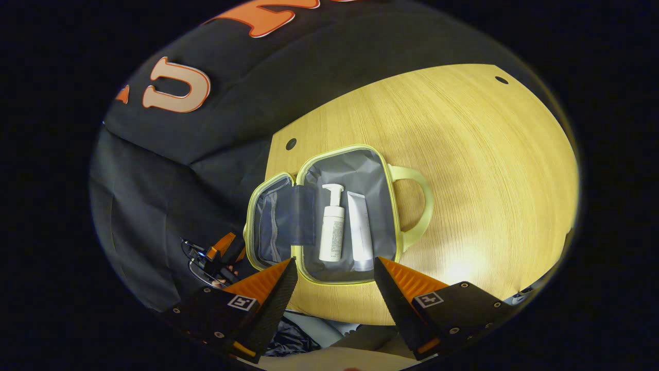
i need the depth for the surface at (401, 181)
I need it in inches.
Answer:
Depth: 12.3 in.
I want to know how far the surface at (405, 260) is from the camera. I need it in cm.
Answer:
Around 25.9 cm.
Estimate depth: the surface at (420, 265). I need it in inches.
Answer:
Its depth is about 9.4 in.
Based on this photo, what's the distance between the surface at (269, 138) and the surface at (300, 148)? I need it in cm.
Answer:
17.7 cm or so.
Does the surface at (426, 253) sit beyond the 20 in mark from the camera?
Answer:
no
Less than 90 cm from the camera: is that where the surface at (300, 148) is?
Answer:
yes
